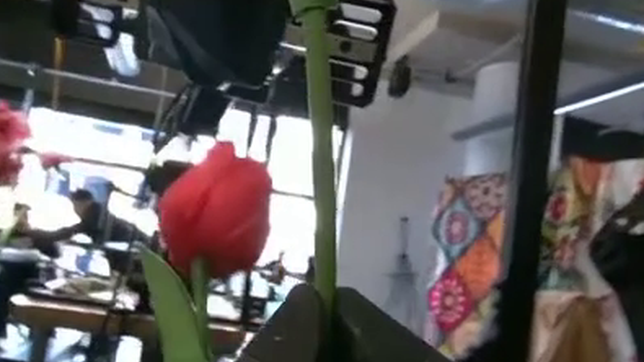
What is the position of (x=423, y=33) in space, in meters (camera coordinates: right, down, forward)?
(0.773, -1.138, 4.279)

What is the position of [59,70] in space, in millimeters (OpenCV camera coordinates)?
(-2168, -909, 4256)

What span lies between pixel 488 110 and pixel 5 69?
156.55 inches

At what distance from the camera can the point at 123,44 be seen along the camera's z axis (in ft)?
0.958

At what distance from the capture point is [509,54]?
4.414 metres

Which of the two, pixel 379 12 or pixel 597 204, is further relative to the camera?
pixel 597 204

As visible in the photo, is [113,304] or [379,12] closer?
[379,12]

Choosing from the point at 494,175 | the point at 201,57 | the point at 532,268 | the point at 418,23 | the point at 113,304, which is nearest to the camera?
the point at 201,57

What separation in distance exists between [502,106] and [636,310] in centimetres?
393.6

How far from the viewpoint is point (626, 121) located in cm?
565.0

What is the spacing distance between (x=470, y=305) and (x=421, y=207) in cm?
190.5

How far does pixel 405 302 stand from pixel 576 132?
2531 millimetres

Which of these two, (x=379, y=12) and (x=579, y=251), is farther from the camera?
(x=579, y=251)

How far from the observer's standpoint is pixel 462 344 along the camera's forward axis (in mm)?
3138

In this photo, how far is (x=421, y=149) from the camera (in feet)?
16.625

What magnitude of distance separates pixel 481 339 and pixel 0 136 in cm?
50.1

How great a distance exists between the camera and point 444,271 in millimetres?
3437

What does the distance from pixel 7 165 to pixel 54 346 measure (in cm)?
155.3

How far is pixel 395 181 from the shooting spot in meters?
4.973

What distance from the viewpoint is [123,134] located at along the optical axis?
4.351 meters

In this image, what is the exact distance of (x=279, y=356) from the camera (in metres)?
0.072

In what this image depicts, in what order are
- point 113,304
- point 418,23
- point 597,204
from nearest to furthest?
point 113,304 → point 597,204 → point 418,23

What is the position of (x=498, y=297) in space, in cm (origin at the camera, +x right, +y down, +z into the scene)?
(18.9, 12.7, 58.0)
